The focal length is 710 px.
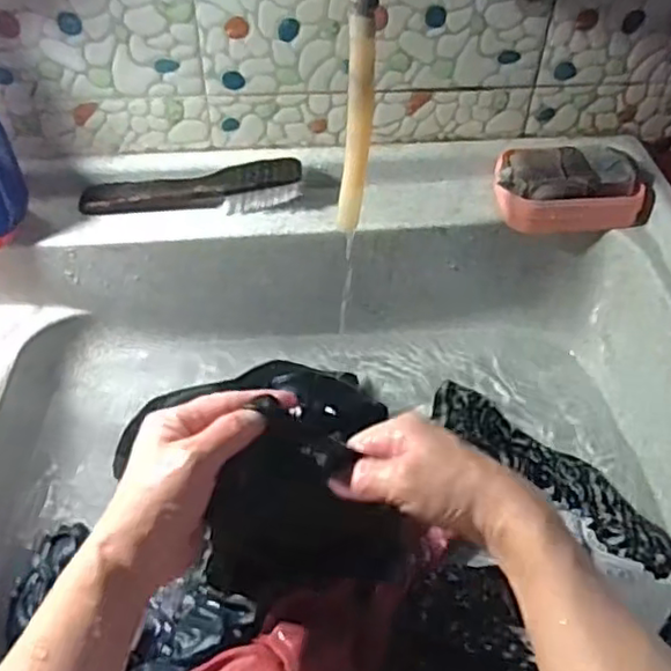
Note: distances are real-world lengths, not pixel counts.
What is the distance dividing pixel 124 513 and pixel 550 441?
42.6cm

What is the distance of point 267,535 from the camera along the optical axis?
559mm

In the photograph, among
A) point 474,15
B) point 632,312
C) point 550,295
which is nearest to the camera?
point 474,15

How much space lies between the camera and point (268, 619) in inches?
21.26

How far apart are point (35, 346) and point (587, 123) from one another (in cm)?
55.2

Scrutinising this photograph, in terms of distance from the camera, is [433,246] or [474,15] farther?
[433,246]

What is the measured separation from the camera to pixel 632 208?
0.624m

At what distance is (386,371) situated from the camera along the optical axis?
723mm

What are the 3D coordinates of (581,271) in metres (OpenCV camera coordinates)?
(0.234, -0.061, 0.673)

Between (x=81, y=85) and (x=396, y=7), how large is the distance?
27.2 centimetres

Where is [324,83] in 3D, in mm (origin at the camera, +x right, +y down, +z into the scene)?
(-10, -222, 618)

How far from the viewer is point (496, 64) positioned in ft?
2.019

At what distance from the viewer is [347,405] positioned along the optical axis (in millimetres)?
655

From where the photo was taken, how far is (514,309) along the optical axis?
2.392 ft

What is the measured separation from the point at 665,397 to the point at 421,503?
0.287 metres

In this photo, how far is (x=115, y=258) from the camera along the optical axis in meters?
0.633

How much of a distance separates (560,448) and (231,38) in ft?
1.544

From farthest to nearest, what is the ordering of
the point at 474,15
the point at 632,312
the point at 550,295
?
1. the point at 550,295
2. the point at 632,312
3. the point at 474,15

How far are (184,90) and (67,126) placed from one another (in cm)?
11.1

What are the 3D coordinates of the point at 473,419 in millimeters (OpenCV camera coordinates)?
(130, 78, 672)

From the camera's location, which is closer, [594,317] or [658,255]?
[658,255]

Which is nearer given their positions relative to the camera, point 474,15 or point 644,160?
point 474,15

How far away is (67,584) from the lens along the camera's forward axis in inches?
14.84
